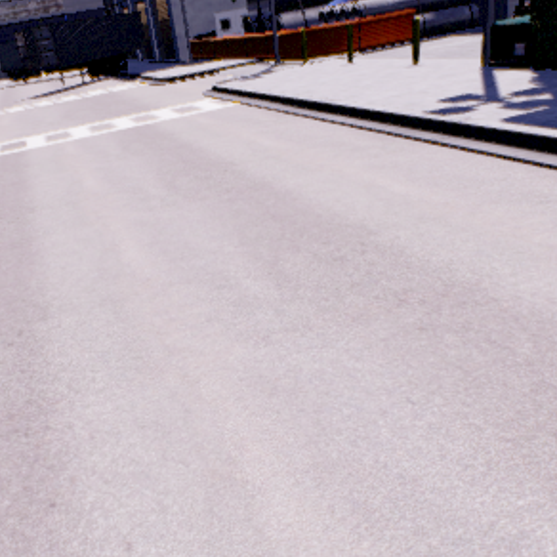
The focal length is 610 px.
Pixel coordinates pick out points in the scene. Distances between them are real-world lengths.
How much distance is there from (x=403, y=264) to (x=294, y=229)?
71.1 inches

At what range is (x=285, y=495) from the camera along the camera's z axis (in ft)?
11.0

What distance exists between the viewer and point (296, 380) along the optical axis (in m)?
4.48

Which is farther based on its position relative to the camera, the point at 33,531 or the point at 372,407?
the point at 372,407

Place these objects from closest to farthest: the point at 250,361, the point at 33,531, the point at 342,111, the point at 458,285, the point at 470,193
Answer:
1. the point at 33,531
2. the point at 250,361
3. the point at 458,285
4. the point at 470,193
5. the point at 342,111

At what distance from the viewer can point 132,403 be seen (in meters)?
4.39

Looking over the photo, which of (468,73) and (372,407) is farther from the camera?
(468,73)

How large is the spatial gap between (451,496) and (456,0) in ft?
102

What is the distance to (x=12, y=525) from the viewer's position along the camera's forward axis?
3277mm

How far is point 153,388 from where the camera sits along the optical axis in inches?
180

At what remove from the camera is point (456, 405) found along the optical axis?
403 centimetres

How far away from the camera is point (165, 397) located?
443 centimetres

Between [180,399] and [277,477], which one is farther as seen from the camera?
[180,399]

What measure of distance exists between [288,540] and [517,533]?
3.62 feet

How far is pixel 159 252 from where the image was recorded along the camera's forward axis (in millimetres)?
7550

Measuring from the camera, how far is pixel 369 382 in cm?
437

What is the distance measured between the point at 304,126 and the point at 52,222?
21.9ft

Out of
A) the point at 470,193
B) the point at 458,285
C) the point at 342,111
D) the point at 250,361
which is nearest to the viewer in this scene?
the point at 250,361

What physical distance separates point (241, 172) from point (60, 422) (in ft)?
24.2

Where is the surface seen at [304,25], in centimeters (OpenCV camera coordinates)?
(104, -1260, 3346)

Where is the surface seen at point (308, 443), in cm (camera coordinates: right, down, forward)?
(17, 105, 378)

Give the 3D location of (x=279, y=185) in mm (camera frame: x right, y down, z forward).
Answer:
(-43, -1371, 9780)

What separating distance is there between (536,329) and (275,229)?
3.69 m
